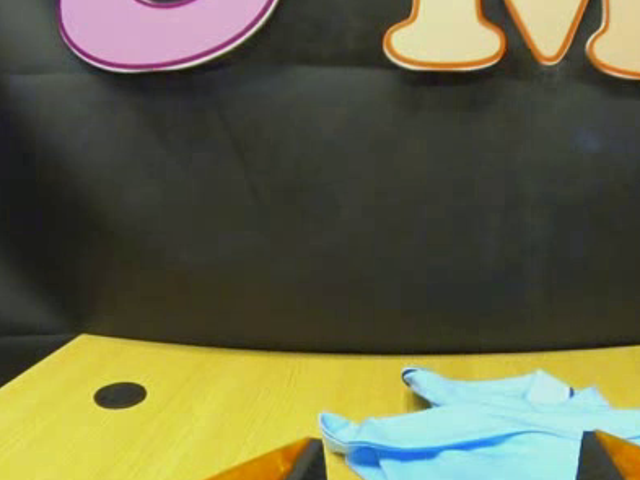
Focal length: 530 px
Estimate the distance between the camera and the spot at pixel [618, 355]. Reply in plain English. The distance between the lens and the spot at pixel [618, 355] is 470 mm.
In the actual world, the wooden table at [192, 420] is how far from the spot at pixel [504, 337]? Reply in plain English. The distance from the wooden table at [192, 420] to the spot at pixel [504, 337] is 326 mm.
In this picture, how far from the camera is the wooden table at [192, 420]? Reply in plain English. From the viewpoint of this photo, the wooden table at [192, 420] is 424 mm away.
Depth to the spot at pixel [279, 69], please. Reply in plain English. The range from the camera to the spot at pixel [279, 69] is 468 mm.
